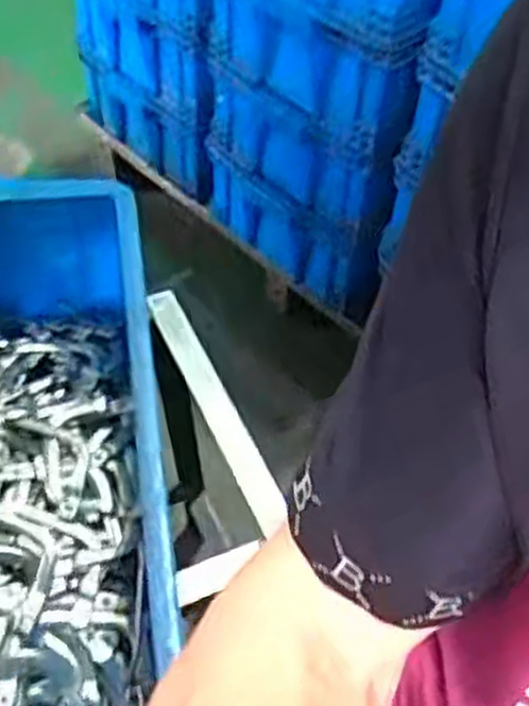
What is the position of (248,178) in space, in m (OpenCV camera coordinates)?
(-0.026, -0.284, 1.418)

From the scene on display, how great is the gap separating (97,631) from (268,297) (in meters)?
0.971

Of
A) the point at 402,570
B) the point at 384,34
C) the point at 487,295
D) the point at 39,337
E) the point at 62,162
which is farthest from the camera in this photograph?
the point at 62,162

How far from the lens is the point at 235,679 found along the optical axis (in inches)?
11.65

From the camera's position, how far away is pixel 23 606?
599 mm

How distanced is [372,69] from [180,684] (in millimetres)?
891

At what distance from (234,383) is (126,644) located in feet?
2.826

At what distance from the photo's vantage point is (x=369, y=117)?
3.635 feet

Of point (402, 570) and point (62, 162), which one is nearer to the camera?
point (402, 570)

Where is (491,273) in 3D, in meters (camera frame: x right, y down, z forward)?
(0.060, -0.021, 0.224)

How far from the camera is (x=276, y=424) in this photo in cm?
143.3

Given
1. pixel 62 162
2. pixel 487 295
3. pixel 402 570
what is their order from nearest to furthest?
1. pixel 487 295
2. pixel 402 570
3. pixel 62 162

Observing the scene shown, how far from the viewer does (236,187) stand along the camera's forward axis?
1457 millimetres

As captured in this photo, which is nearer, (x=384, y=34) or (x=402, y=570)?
(x=402, y=570)

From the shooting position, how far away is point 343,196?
1210 mm

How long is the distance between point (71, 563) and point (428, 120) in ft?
2.258

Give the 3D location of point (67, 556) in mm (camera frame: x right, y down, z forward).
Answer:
(-148, 154, 631)

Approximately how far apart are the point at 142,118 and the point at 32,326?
83.7 cm

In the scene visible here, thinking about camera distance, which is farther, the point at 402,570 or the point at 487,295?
the point at 402,570

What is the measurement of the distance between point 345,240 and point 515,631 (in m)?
0.989

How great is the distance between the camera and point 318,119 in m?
1.177

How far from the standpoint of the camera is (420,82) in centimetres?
106.3

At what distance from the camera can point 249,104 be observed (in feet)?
4.290
